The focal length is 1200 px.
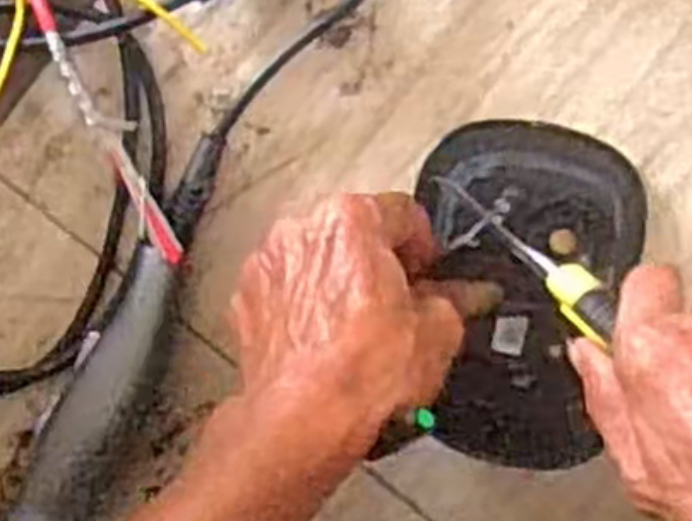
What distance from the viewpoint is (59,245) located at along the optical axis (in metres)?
0.535

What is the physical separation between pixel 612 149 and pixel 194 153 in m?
0.179

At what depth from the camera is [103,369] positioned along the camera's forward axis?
0.516m

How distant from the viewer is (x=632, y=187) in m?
0.529

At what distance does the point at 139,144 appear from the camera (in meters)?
0.529

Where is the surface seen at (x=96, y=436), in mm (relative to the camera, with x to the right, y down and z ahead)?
(-106, 75, 512)

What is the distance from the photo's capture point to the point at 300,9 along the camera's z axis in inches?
20.85

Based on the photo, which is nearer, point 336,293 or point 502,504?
point 336,293

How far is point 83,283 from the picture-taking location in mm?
536

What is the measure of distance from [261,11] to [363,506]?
0.223m

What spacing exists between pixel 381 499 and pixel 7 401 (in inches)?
6.89

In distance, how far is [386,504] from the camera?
546mm

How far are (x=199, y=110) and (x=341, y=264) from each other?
0.137m

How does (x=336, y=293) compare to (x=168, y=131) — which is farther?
(x=168, y=131)

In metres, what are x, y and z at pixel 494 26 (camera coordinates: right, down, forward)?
(0.064, -0.102, 0.529)

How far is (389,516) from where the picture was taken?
0.547m

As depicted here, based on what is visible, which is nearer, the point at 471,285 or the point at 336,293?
the point at 336,293

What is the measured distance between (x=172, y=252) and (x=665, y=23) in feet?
0.763

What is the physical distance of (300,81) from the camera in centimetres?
53.0

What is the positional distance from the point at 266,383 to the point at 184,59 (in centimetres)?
18.7

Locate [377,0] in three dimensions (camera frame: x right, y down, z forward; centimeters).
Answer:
(1.4, -11.4, 52.7)
